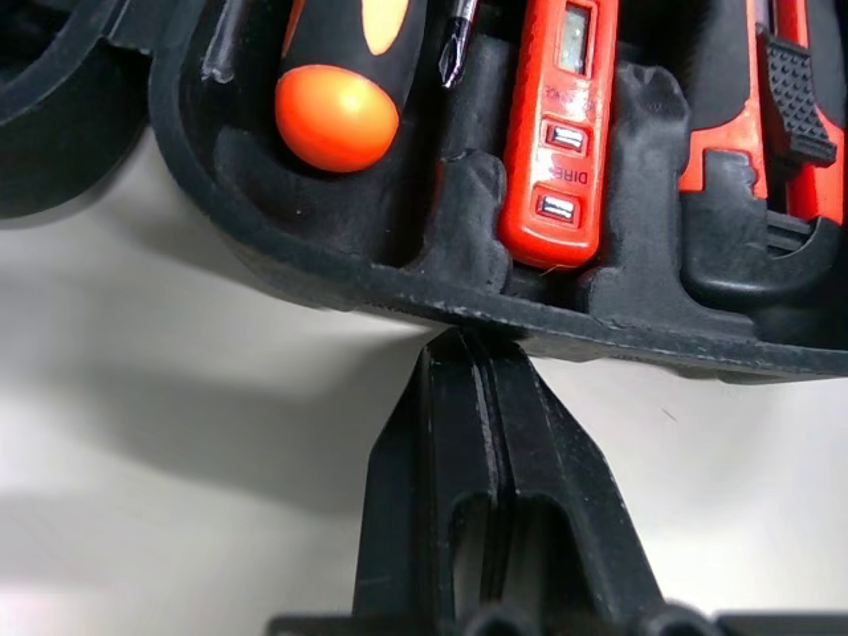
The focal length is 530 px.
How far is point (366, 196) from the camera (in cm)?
10.5
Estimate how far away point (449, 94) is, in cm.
10.5
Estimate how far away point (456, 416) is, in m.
0.067
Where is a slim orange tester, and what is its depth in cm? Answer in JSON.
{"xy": [551, 219], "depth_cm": 9.6}
